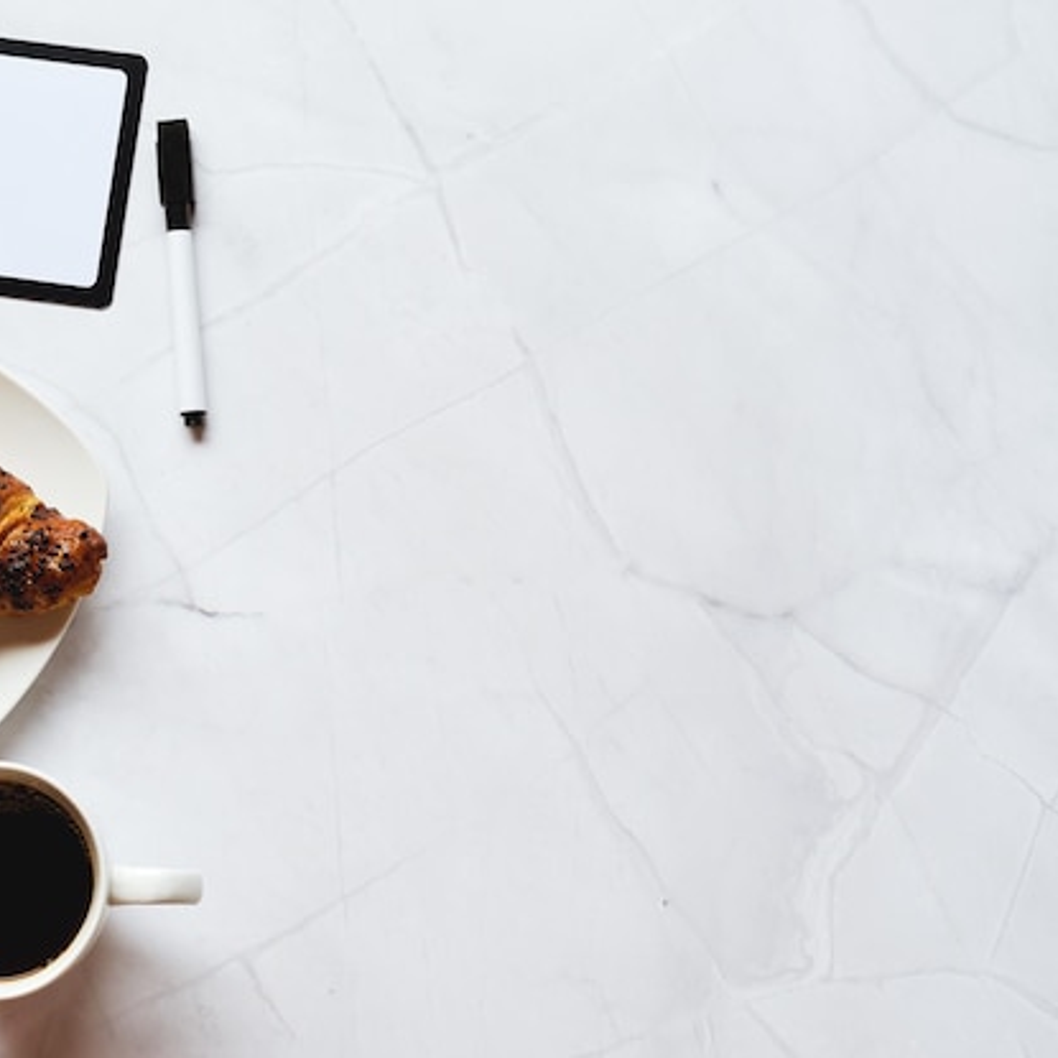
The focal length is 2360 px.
what is distance of the pen cap to the camera
In metres, please. Number only. Answer: 0.894
what is distance of the square notepad to the camera
In metres, please. Number only. Answer: 0.906
what is distance of the black pen to the camera
In metres, please. Number only. Answer: 0.894
what is distance of the white coffee cup to the camera
In metres, please. Number only. Answer: 0.827
what is distance of point (421, 694) to the camera
In metres, please. Number only. Answer: 0.889
